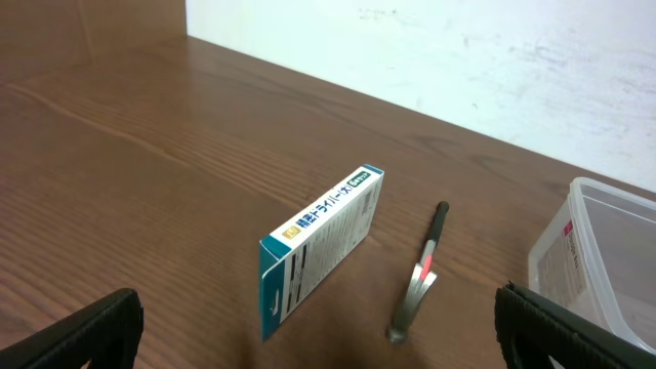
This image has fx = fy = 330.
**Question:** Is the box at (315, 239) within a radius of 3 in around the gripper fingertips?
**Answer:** no

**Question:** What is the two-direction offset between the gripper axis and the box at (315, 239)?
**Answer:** left by 0.4 in / down by 2.4 in

